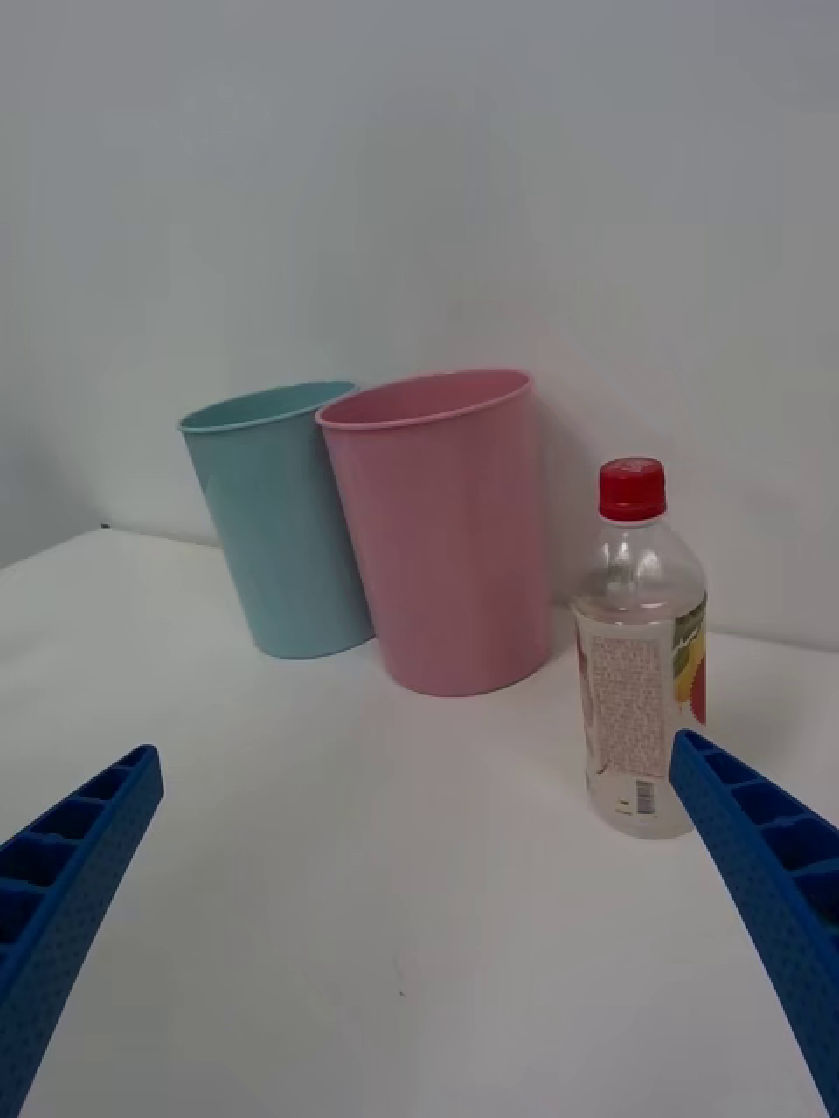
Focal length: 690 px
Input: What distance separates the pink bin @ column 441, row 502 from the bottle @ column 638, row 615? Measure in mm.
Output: 181
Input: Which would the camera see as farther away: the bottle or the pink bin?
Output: pink bin
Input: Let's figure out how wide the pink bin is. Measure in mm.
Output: 144
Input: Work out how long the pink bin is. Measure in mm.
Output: 264
